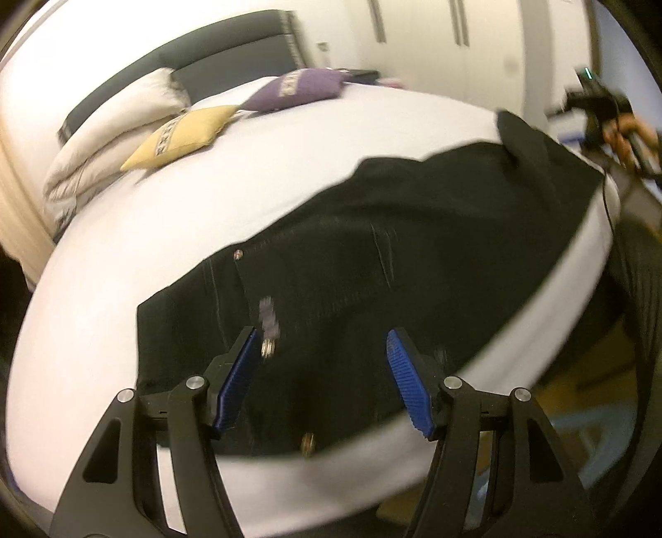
The camera depth at the point at 219,260 is 11in.
The camera depth at the point at 402,83 is 62in.
The camera depth at the point at 208,310 is 9in.
